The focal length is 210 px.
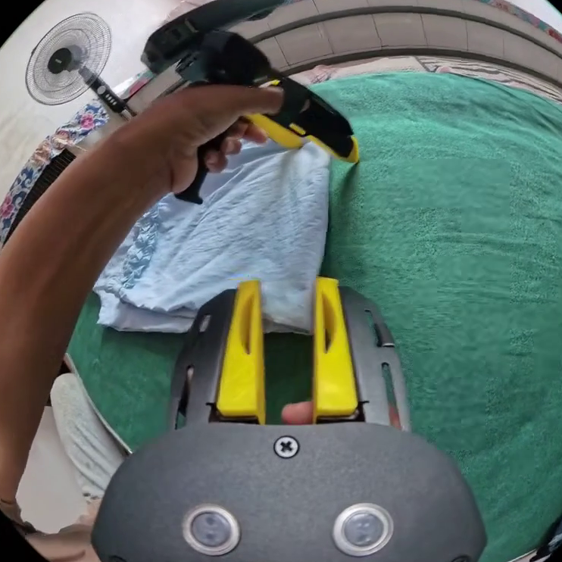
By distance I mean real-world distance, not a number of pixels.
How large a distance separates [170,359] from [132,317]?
0.532 ft

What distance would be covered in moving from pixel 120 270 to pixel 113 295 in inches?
2.98

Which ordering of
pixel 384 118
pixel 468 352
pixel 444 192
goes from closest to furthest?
pixel 468 352, pixel 444 192, pixel 384 118

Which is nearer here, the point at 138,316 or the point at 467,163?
the point at 467,163

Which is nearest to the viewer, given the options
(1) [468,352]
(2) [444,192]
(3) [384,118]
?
(1) [468,352]

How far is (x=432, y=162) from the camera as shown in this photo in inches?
10.94

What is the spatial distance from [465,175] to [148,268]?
70.0 cm

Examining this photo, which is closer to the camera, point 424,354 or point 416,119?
point 424,354

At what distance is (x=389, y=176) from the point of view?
30.6 cm

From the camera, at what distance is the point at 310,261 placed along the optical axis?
11.36 inches

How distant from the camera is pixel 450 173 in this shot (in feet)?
0.845

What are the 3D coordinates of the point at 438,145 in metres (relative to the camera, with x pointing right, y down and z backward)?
(0.286, -0.255, -0.282)

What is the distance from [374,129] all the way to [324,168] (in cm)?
16.3

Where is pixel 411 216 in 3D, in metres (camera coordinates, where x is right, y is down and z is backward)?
(0.189, -0.095, -0.268)

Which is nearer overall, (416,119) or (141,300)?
(416,119)

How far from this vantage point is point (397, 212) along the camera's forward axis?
27.9 cm

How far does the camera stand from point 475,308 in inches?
7.53

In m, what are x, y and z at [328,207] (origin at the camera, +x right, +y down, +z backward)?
(0.077, -0.122, -0.334)

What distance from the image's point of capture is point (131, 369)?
0.423 m

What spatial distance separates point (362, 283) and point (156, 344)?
434 mm

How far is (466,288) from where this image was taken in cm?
20.5

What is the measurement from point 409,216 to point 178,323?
17.29 inches

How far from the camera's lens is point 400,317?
0.231m
